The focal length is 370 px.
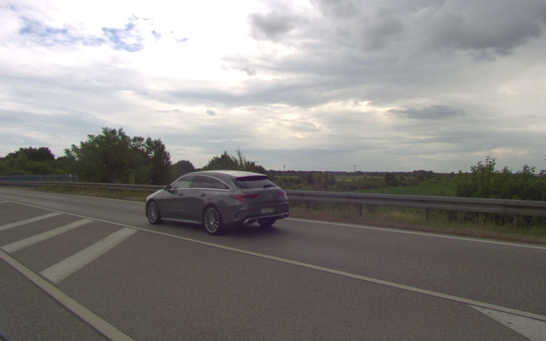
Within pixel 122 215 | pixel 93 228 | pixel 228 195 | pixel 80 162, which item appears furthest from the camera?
pixel 80 162

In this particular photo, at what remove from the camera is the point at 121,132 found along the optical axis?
31637 millimetres

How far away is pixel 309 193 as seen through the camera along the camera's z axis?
6.89 meters

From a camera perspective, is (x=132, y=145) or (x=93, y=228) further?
(x=132, y=145)

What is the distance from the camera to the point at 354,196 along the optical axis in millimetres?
10213

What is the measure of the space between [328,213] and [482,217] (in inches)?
155

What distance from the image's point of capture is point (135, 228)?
9.53m

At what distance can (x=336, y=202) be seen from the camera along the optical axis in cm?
716

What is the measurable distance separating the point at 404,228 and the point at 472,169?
9.24 ft

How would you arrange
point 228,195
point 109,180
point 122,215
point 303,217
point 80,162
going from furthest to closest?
point 80,162 → point 109,180 → point 122,215 → point 228,195 → point 303,217

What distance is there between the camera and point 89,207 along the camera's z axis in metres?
16.2

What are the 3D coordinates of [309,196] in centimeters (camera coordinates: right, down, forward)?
(69, 47, 685)

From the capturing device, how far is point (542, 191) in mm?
9317

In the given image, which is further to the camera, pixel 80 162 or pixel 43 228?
pixel 80 162

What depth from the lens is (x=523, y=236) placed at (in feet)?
23.0

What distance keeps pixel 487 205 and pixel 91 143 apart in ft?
108

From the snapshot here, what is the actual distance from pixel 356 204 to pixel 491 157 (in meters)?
3.67

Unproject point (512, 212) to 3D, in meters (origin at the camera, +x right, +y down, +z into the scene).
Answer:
(5.06, 0.87, 7.45)

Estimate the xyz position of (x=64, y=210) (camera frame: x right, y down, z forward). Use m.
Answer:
(-8.37, 1.55, 15.25)

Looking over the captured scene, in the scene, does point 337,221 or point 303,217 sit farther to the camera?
point 337,221

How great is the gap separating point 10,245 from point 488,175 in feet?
36.0

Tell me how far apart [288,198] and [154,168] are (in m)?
28.0

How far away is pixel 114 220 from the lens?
11.5 metres
